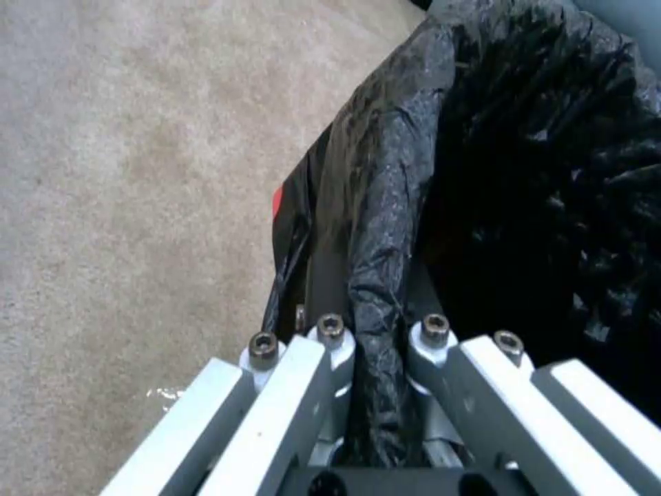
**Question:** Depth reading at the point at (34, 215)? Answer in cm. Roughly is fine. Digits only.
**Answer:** 38

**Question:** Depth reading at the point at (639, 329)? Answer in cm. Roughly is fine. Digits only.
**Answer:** 19

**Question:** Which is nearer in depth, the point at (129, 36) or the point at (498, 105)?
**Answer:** point at (498, 105)

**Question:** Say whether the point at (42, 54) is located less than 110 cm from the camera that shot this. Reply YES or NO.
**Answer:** YES

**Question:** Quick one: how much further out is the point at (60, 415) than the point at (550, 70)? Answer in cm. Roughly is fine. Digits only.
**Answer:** 16

